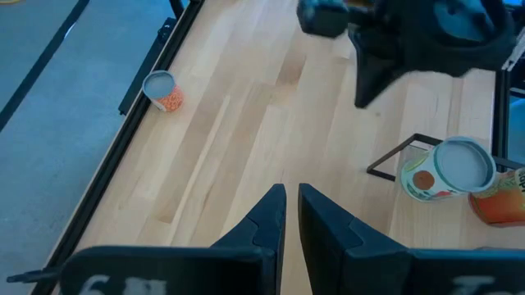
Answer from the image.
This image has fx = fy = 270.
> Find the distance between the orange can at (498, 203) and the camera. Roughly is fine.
32 cm
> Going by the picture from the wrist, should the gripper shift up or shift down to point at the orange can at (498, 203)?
down
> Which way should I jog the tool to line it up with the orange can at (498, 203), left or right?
right
